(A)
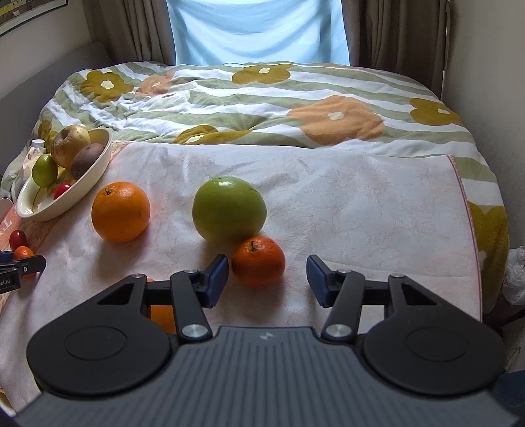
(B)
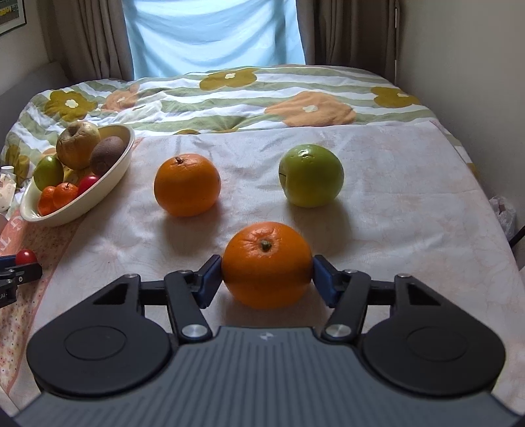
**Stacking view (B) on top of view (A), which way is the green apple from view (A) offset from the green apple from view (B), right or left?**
left

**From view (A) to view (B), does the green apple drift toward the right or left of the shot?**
right

